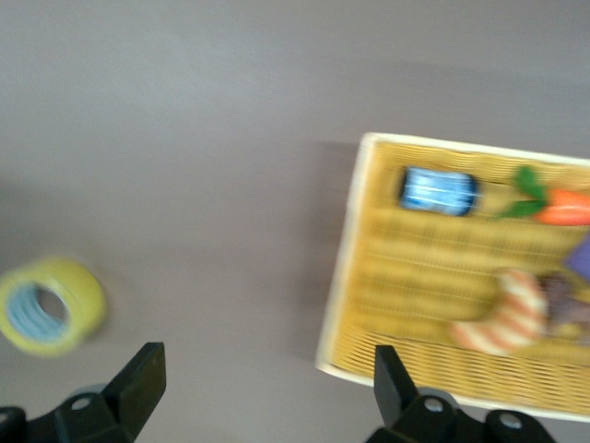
**What's the distance between the gripper's fingertips and the striped croissant toy at pixel <514, 325> in centimeters?**
38

**Is the gripper currently to the right of the tape at pixel <35, 331>, so that it must move left? Reply YES or NO.**
YES

**From the tips of the fingers, how far is it to the yellow basket at pixel <415, 272> in centimeters?**
33

